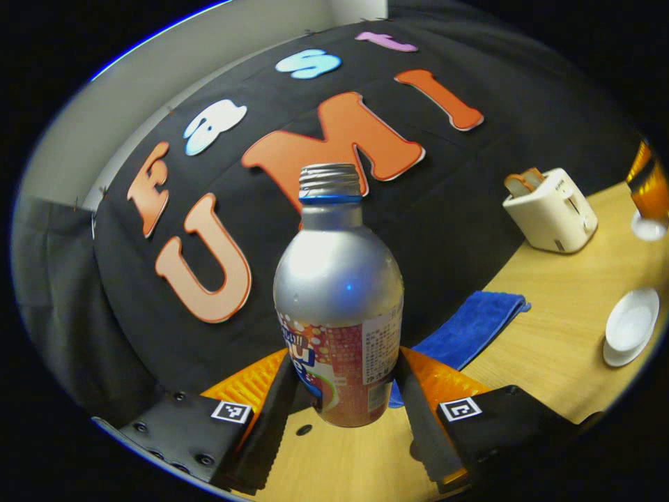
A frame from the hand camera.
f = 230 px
Q: Between the surface at 412,194 and the surface at 514,321, how far is it?
A: approximately 35.6 centimeters
Q: Out of the surface at 514,321 and the surface at 258,184, which one is the farther away?
A: the surface at 258,184
Q: Who's farther from the camera here, the surface at 470,157 or the surface at 306,197?
A: the surface at 470,157
Q: What's the distance to the surface at 329,121 from the camera position?
A: approximately 45.6 centimeters
Q: how far the surface at 306,197 from the surface at 258,184
A: approximately 43.8 centimeters
Q: How far is the surface at 412,194 from where the picture was taken?
A: approximately 45.1 centimeters
Q: Could you estimate how far the surface at 183,179 is from the camera?
A: approximately 48.5 centimeters
